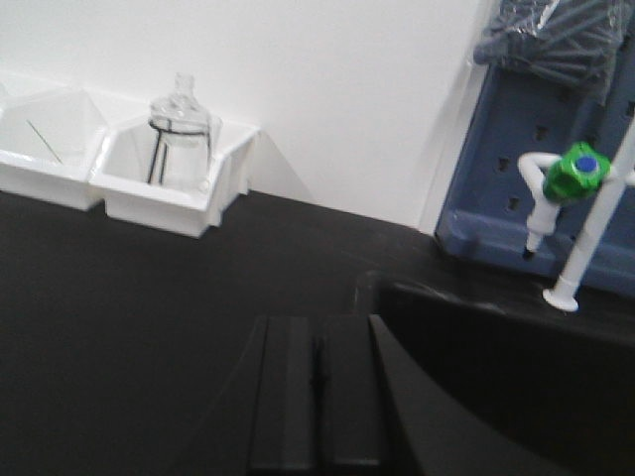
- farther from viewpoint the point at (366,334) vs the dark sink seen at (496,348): dark sink seen at (496,348)
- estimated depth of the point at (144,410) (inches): 15.0
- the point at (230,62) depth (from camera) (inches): 29.6
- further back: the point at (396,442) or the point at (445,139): point at (445,139)
